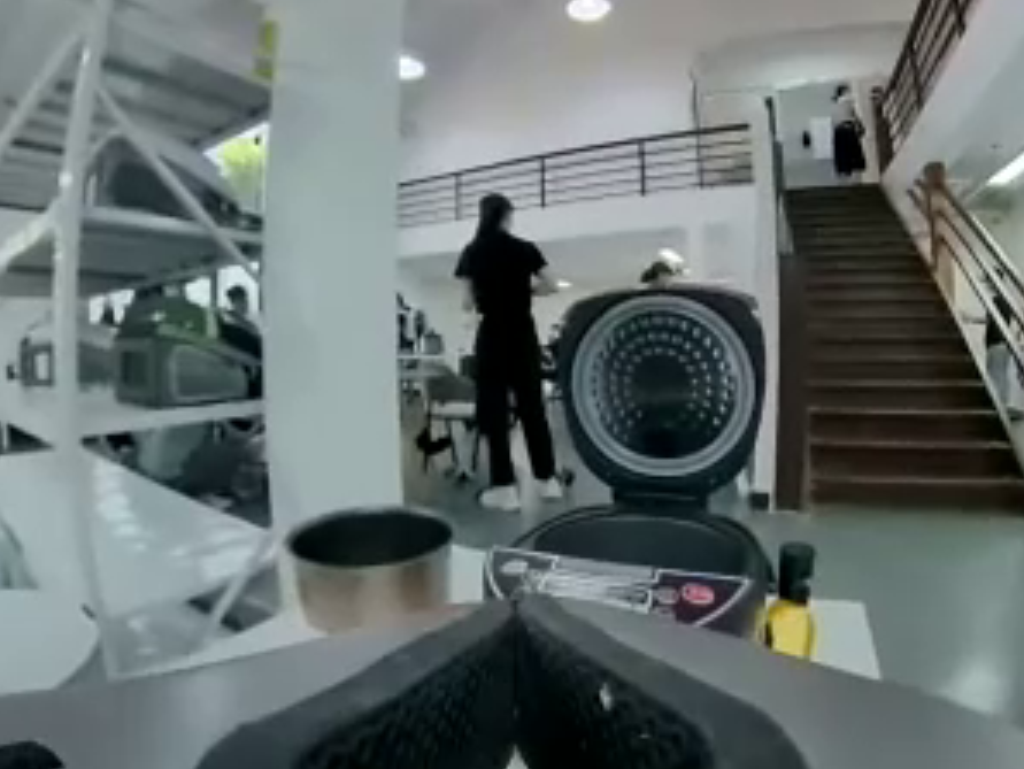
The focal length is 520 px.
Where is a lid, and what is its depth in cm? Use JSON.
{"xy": [656, 367], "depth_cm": 64.1}
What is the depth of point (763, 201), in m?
2.48
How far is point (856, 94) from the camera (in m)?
5.08
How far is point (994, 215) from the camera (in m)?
3.66
